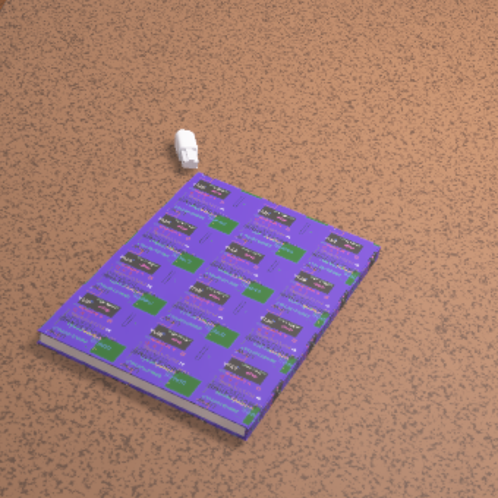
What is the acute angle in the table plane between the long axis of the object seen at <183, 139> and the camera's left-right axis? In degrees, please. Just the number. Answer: 79
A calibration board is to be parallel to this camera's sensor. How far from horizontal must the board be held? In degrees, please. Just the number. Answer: 53
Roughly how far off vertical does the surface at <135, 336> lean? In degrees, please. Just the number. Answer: 90
